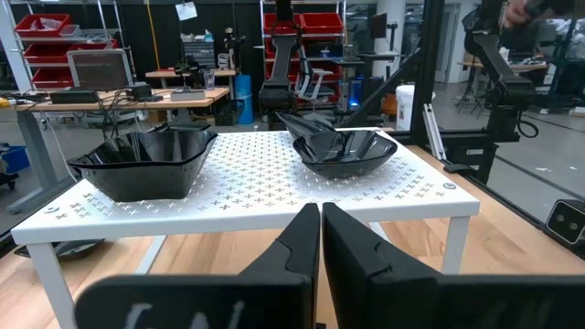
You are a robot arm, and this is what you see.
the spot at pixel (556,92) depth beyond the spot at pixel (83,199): 355.3cm
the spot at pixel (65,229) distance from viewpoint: 19.5cm
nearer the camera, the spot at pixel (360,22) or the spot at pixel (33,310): the spot at pixel (33,310)
